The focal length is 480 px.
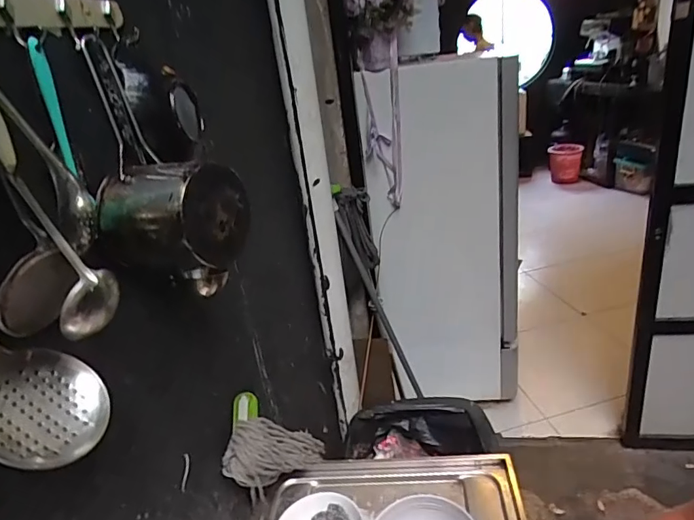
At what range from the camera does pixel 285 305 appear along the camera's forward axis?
3.876ft

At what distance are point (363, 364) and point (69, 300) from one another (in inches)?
48.81

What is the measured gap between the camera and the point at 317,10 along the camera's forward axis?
1.120 meters

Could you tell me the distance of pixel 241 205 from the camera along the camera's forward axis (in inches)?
22.86

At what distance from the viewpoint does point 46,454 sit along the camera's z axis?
1.379ft

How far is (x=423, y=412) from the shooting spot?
53.66 inches

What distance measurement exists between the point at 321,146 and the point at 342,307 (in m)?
0.500

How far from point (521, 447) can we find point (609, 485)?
0.318 meters

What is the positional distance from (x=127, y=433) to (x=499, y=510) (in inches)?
24.55

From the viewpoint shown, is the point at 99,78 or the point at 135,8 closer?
the point at 99,78

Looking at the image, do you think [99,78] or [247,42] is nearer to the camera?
[99,78]

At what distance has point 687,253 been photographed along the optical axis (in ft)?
4.698

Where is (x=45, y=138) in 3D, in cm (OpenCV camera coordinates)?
(-28.9, -11.7, 48.3)

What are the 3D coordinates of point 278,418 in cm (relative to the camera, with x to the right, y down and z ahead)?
(-15.5, 36.4, 111.6)

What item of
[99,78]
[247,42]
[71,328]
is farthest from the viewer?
[247,42]

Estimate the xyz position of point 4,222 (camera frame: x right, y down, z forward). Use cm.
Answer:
(-29.0, -3.2, 42.8)

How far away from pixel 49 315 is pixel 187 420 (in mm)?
342

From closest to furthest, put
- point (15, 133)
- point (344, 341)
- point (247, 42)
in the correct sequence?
point (15, 133)
point (247, 42)
point (344, 341)

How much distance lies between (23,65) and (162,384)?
413 mm

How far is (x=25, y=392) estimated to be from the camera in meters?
0.445

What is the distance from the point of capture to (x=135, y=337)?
2.008ft

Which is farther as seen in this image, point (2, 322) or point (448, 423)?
point (448, 423)

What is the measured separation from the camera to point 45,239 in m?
0.438
